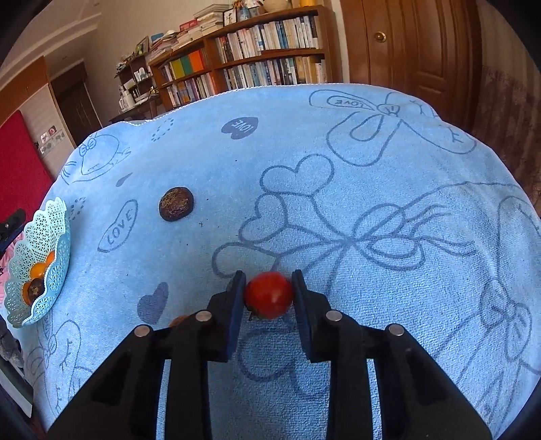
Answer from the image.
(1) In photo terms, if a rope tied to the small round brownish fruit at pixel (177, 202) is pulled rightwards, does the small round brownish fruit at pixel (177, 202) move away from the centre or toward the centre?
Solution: toward the centre
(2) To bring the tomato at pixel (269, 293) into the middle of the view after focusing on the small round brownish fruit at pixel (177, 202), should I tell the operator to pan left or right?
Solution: right
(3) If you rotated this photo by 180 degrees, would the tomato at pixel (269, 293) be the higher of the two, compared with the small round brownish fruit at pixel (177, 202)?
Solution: yes
